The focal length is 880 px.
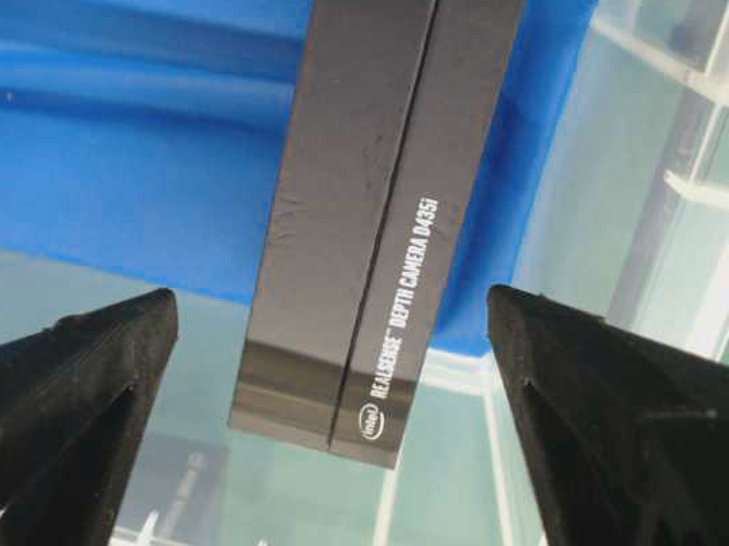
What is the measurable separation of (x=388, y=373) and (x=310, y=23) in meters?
0.10

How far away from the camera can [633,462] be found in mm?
102

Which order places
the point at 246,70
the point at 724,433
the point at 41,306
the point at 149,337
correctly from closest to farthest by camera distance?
1. the point at 724,433
2. the point at 149,337
3. the point at 246,70
4. the point at 41,306

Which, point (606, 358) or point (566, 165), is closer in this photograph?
point (606, 358)

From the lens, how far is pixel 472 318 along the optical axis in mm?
341

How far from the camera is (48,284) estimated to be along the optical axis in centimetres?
36.1

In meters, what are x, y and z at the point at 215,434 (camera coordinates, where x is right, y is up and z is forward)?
(-0.062, -0.067, 0.365)

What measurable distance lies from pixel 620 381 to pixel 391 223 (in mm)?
142

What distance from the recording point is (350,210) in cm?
24.3

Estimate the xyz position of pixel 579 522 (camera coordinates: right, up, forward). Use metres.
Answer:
(0.030, -0.034, 0.122)

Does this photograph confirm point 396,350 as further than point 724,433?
Yes

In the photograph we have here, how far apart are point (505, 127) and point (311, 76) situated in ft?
0.34

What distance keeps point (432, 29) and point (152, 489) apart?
17.8 centimetres

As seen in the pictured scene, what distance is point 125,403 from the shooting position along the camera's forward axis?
0.14 meters

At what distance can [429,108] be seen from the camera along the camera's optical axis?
0.23 metres

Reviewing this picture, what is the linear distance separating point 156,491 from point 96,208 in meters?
0.11

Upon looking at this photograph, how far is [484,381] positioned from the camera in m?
0.37

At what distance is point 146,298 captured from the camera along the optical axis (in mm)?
149

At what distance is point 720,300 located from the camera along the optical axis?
193 mm

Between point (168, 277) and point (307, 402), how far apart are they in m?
0.11

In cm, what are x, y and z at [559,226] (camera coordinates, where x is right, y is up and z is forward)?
(6.7, 1.6, 30.5)

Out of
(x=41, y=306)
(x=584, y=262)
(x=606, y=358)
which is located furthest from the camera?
(x=41, y=306)

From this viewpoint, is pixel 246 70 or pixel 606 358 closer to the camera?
pixel 606 358
